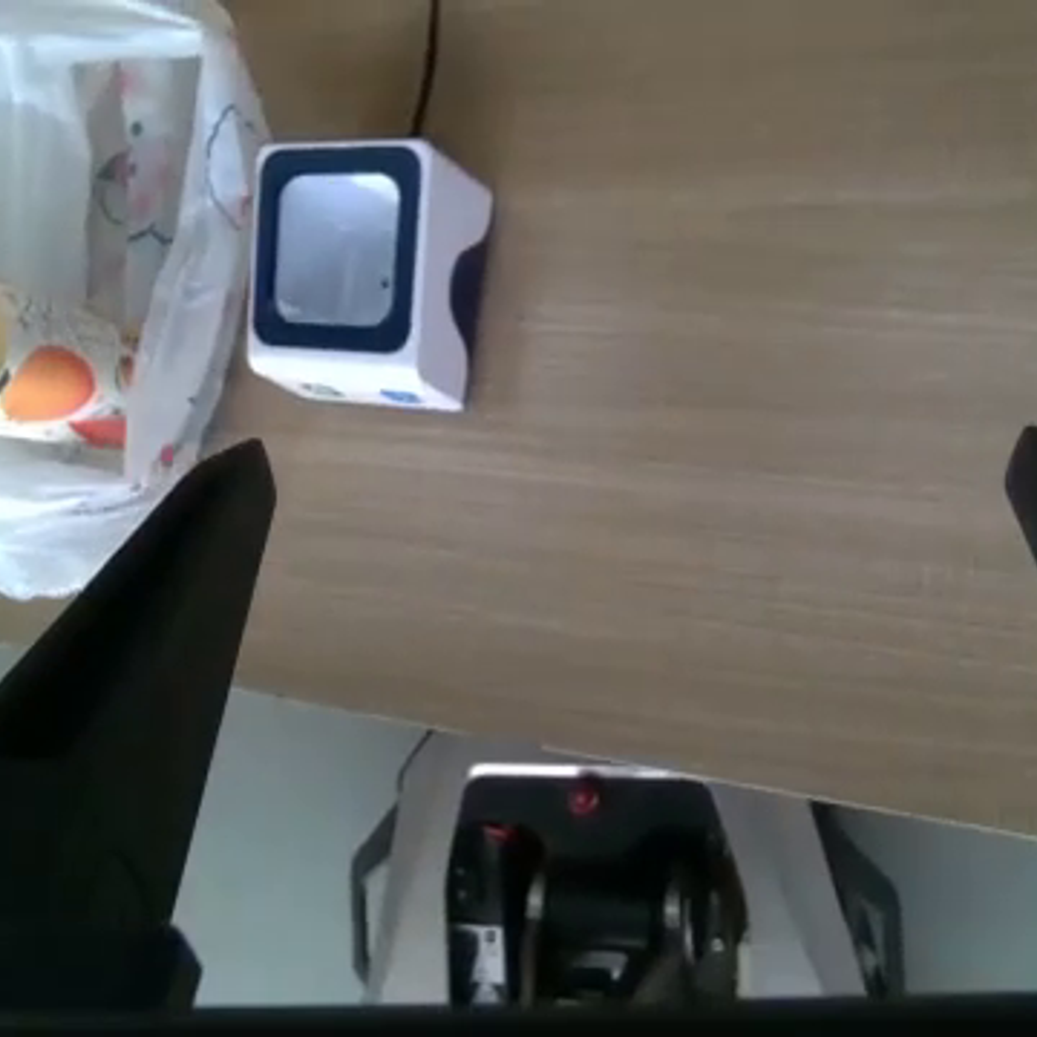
The width across the small box near <375, 217> works out to 4.1 inches.
